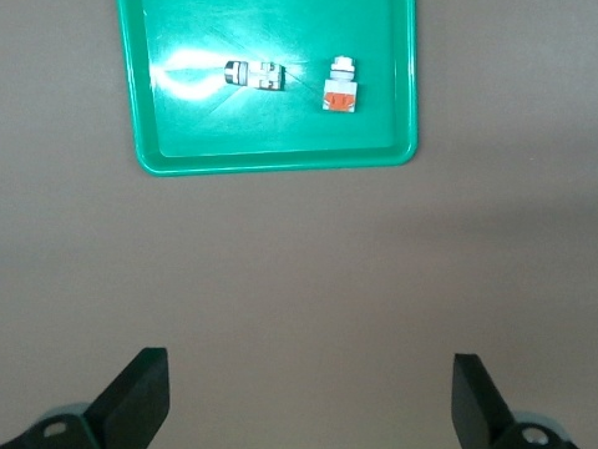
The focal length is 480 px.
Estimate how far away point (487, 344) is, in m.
0.65
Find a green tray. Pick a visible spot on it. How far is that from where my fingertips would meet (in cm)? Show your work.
Where the fingertips would meet: pixel (311, 381), depth ≈ 16.4 cm
Green tray: pixel (275, 18), depth ≈ 56.7 cm
Ahead = object depth - fingertip depth = 56.7 - 16.4 = 40.3 cm
Right of the fingertips ≈ -6.7 cm
Down from the fingertips ≈ -27.5 cm
Straight-line distance = √(ahead² + right² + down²) = √(40.3² + (-6.7)² + (-27.5)²) = 49.2 cm
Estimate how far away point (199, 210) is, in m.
0.61
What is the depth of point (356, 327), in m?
0.64
